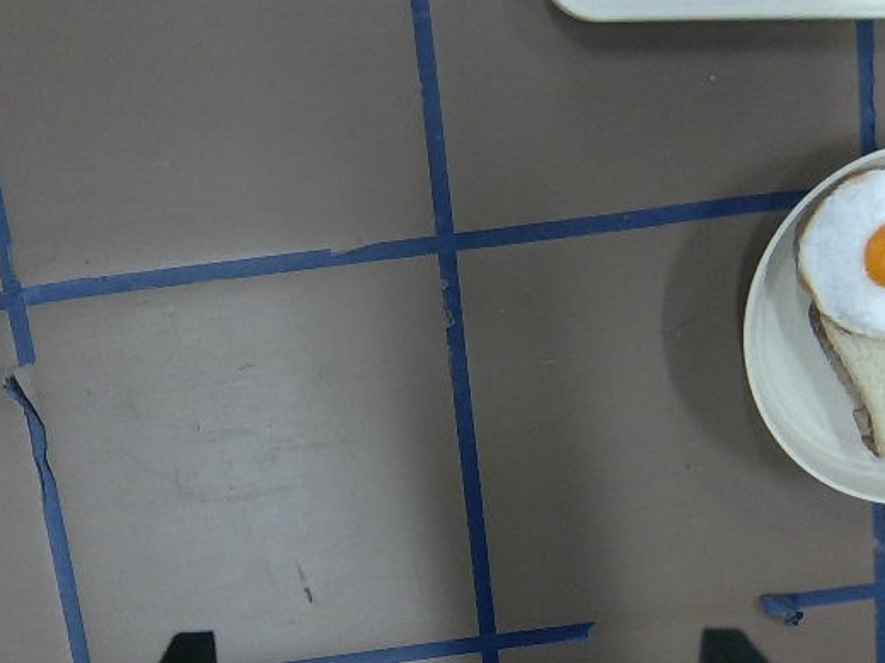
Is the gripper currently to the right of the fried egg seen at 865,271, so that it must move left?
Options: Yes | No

No

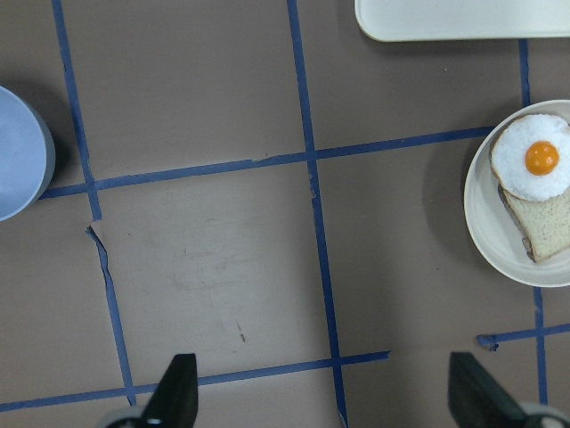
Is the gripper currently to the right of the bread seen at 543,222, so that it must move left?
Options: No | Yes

No

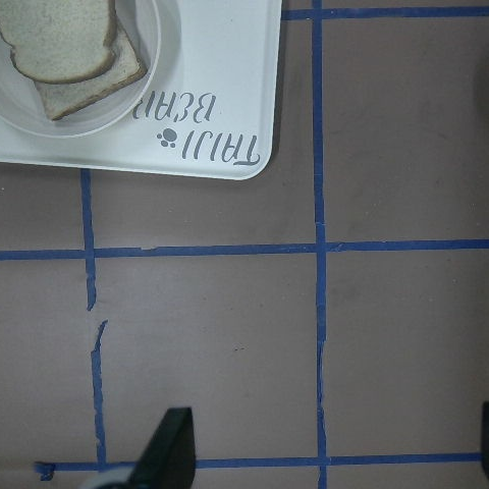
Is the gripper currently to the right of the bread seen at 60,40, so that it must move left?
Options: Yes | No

Yes

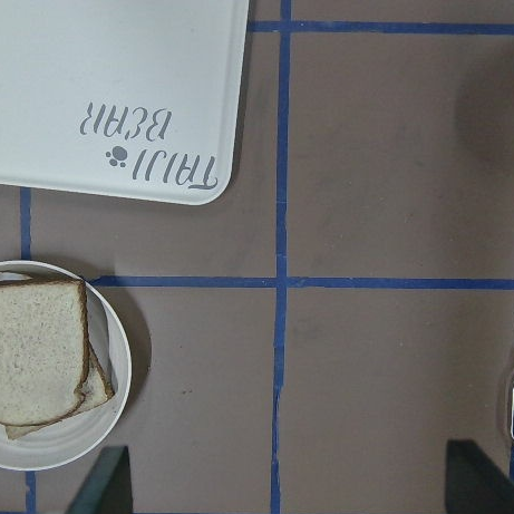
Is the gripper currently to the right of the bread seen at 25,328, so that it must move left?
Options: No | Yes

Yes

